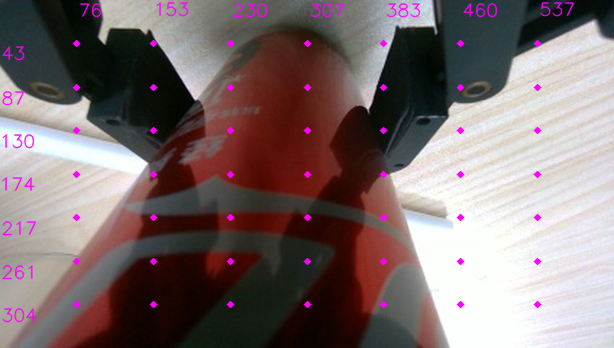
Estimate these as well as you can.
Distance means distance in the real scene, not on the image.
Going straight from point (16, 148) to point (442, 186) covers 20.2 centimeters.
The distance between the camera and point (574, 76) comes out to 12.4 centimeters.
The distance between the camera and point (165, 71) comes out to 8.4 centimeters.
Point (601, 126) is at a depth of 13.6 centimeters.
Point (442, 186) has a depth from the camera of 15.5 centimeters.
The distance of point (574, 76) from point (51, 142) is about 21.6 centimeters.
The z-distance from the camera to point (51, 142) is 13.2 centimeters.
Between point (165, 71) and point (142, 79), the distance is 1.0 centimeters.
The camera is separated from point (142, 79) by 7.4 centimeters.
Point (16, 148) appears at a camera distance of 14.4 centimeters.
